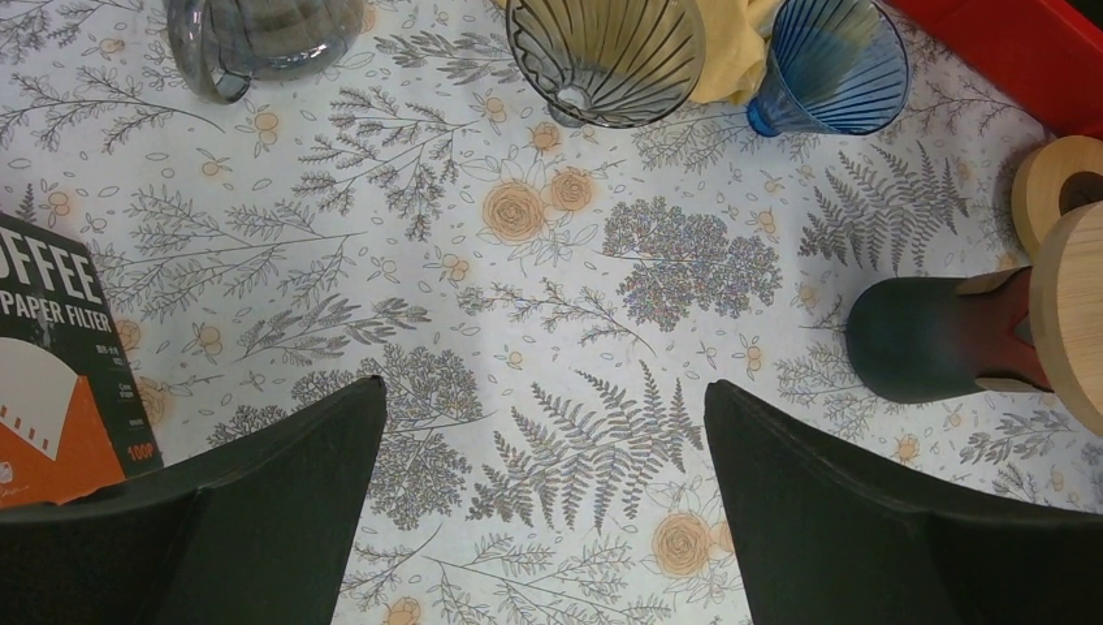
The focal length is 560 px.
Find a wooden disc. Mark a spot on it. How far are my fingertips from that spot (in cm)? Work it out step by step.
Where the fingertips would meet: pixel (546, 389), depth: about 14.9 cm
Wooden disc: pixel (1067, 280), depth: about 25.4 cm
Ahead = object depth - fingertip depth = 25.4 - 14.9 = 10.5 cm
Right of the fingertips: about 23.7 cm
Down from the fingertips: about -3.6 cm
Distance = sqrt(ahead^2 + right^2 + down^2) = sqrt(10.5^2 + 23.7^2 + (-3.6)^2) = 26.2 cm
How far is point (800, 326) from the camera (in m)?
0.390
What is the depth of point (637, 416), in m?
0.359
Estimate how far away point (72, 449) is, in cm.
23.1
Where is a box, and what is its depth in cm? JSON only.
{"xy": [78, 443], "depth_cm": 23.8}
